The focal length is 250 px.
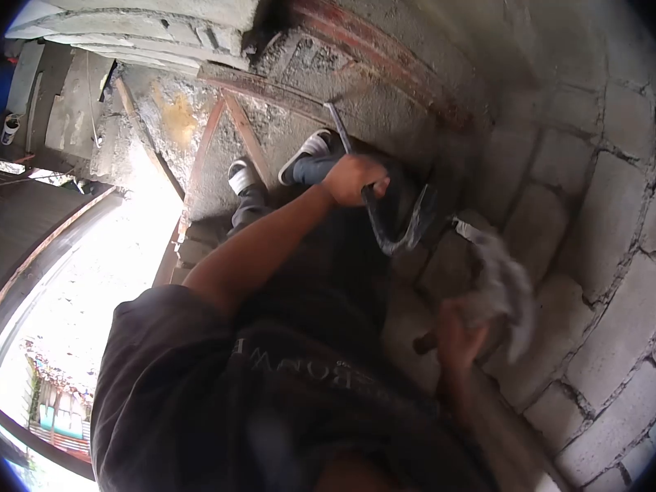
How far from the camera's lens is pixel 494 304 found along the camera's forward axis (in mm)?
198

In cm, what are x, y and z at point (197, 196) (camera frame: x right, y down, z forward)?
(-65.2, -24.7, 112.2)

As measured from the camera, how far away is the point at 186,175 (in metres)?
1.241

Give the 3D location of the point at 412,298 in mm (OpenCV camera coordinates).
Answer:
(341, 210, 959)

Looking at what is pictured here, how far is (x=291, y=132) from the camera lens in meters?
0.939

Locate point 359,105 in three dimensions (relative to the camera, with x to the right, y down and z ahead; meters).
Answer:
(0.108, -0.478, 0.756)

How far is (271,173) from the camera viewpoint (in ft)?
3.244

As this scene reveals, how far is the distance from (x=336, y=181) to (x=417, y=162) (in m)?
0.662

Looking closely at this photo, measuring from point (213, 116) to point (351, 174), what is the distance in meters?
0.920

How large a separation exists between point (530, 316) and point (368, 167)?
31.1cm

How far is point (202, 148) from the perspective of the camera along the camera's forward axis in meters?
1.003

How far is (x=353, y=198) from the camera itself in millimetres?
389

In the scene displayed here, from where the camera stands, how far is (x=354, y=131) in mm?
799

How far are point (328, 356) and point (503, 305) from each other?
0.181 metres

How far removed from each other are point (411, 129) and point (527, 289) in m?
0.863

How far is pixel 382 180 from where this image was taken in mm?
389

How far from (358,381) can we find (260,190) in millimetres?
1019

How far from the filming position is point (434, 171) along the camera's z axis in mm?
898
